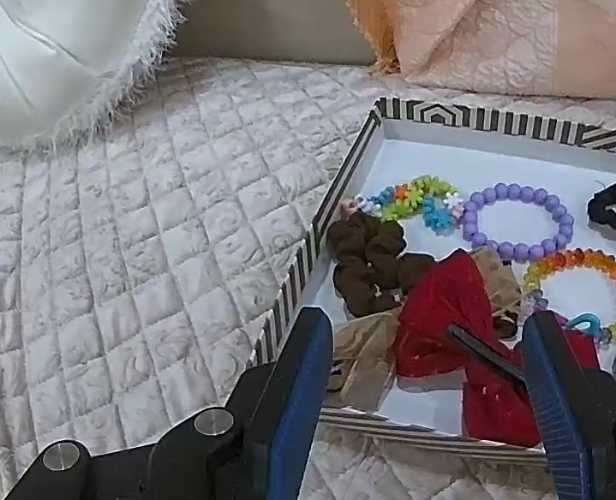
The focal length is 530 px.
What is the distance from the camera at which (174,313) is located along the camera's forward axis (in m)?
0.326

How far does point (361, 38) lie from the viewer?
0.477 metres

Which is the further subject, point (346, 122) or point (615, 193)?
point (346, 122)

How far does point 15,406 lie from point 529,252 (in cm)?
33.6

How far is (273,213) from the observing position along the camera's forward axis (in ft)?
1.194

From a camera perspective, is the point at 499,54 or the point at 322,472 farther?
the point at 499,54

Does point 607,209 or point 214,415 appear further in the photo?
point 607,209

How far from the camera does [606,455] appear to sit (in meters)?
0.067

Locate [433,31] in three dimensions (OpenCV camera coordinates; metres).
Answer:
(0.099, -0.180, 0.401)

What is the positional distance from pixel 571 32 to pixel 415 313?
277 mm

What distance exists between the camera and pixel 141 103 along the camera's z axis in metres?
0.489

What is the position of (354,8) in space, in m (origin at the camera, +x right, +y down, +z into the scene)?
(0.031, -0.192, 0.392)

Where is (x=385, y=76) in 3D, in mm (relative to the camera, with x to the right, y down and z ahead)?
(67, -158, 462)

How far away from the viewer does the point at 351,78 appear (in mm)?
470

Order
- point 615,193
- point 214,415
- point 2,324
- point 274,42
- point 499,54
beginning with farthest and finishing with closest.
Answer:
point 274,42, point 499,54, point 2,324, point 615,193, point 214,415

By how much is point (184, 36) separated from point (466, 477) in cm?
52.1

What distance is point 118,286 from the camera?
346 millimetres

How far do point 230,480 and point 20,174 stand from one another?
47.3cm

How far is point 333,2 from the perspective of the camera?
466 millimetres

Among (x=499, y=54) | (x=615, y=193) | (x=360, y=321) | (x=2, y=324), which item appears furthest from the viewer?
(x=499, y=54)

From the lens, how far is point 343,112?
0.422 metres

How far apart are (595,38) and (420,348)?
28.8 centimetres

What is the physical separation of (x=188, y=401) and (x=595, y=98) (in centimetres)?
38.4
